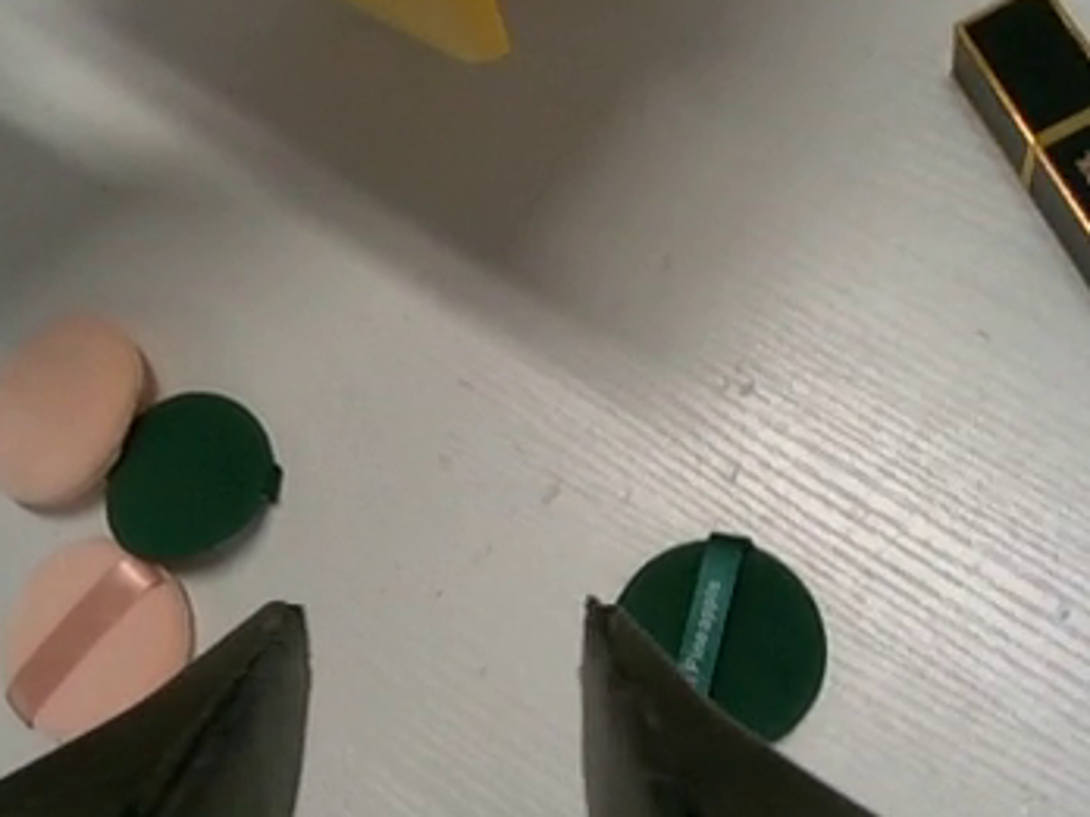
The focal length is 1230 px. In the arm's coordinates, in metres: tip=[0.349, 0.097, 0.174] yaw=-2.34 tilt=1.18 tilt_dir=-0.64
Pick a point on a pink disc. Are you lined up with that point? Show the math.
Pink disc: pixel (101, 627)
Spot straight below the gripper: (668, 736)
Offset right in the picture ≈ -0.156 m
Offset up in the picture ≈ 0.034 m
Picture right, in the arm's axes = (cos(yaw), sin(yaw)) = (cos(-2.34), sin(-2.34)) = (-0.696, -0.718)
Picture up, in the arm's axes = (-sin(yaw), cos(yaw)) = (0.718, -0.696)
Move = offset right × picture right + offset up × picture up = -0.156 × (-0.696, -0.718) + 0.034 × (0.718, -0.696) = (0.133, 0.088) m
Target = tip + move = (0.349, 0.097) + (0.133, 0.088) = (0.482, 0.185) m
Distance to move = √(0.133² + 0.088²) = 0.159 m
Lined up (within 0.02 m)? 0.159 ≥ 0.02, so no
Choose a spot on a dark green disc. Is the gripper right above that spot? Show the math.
Dark green disc: pixel (192, 486)
Spot straight below the gripper: (668, 736)
Offset right in the picture ≈ -0.130 m
Offset up in the picture ≈ 0.072 m
Picture right, in the arm's axes = (cos(yaw), sin(yaw)) = (cos(-2.34), sin(-2.34)) = (-0.696, -0.718)
Picture up, in the arm's axes = (-sin(yaw), cos(yaw)) = (0.718, -0.696)
Move = offset right × picture right + offset up × picture up = -0.130 × (-0.696, -0.718) + 0.072 × (0.718, -0.696) = (0.142, 0.043) m
Target = tip + move = (0.349, 0.097) + (0.142, 0.043) = (0.491, 0.140) m
Distance to move = √(0.142² + 0.043²) = 0.148 m
Lined up (within 0.02 m)? 0.148 ≥ 0.02, so no
